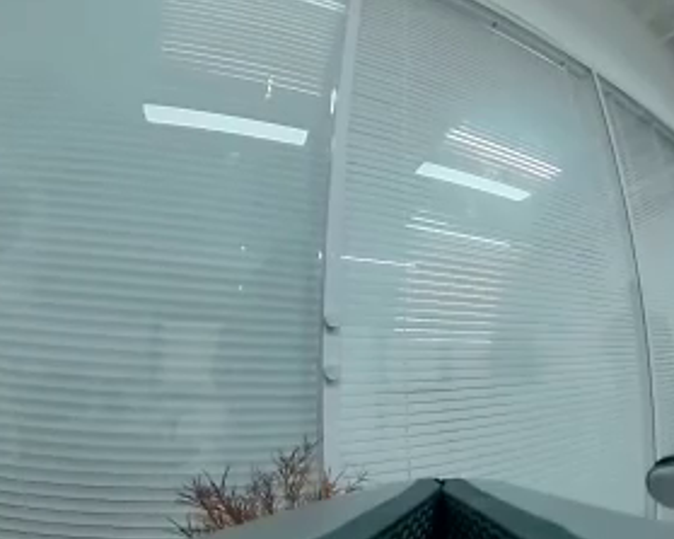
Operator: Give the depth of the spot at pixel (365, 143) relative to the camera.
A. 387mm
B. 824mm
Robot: B
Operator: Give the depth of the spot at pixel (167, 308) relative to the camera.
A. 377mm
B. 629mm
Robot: B
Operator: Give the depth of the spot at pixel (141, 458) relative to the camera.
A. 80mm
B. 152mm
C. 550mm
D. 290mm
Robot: C
